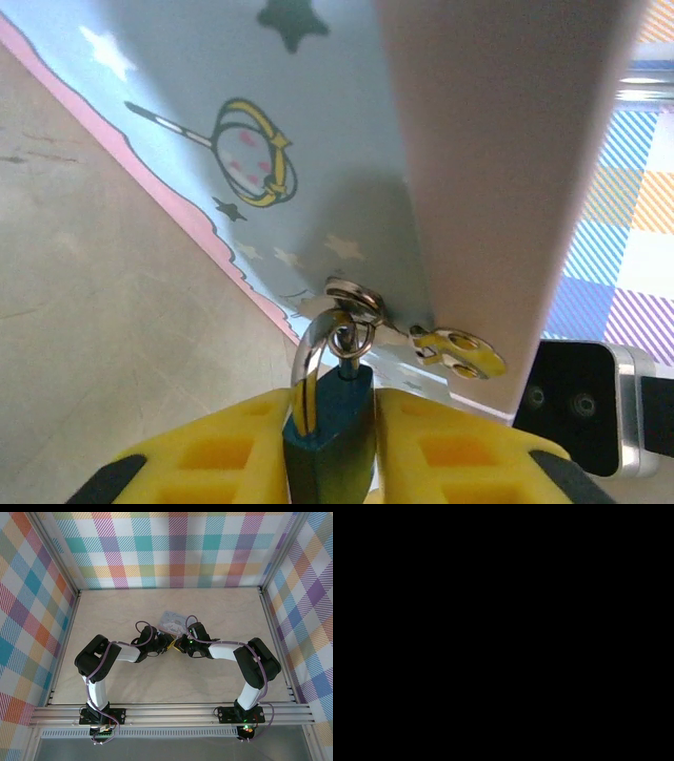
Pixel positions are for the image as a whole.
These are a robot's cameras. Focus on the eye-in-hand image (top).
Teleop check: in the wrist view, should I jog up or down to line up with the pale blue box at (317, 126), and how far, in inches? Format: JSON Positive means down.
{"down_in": -2.5}
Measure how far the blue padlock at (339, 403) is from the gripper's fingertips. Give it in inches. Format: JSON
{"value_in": 0.6}
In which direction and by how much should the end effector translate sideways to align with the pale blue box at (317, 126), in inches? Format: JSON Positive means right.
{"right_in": -0.1}
